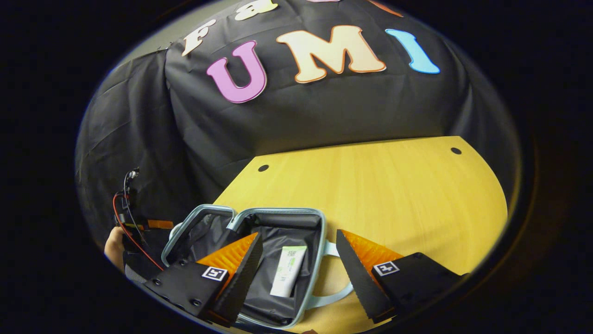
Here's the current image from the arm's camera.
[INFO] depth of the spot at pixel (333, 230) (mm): 327
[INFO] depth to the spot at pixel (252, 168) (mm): 719
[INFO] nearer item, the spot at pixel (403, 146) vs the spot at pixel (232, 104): spot at pixel (403, 146)
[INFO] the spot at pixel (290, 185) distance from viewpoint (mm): 527
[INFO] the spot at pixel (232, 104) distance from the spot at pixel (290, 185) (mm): 500
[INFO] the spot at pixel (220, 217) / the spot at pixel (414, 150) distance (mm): 767
